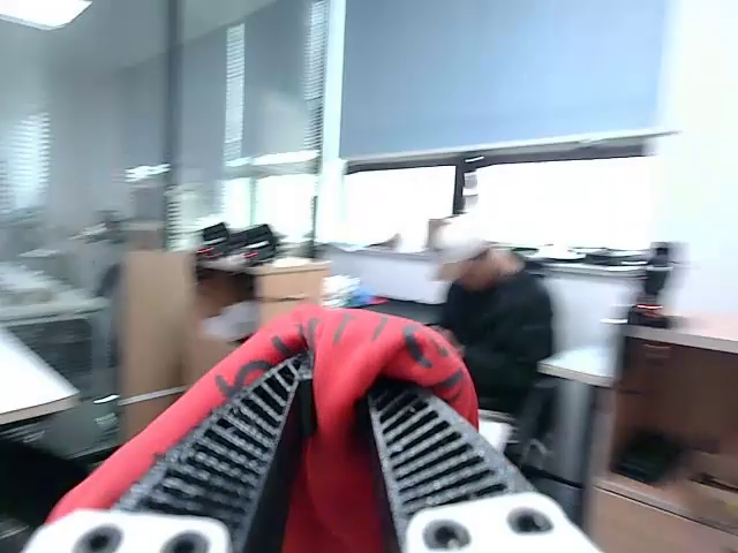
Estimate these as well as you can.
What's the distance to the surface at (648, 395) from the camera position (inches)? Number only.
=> 46.9
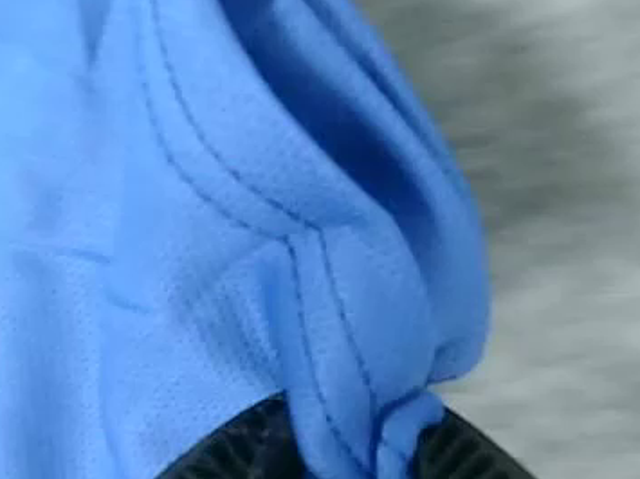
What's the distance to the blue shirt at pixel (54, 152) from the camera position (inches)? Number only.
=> 6.1
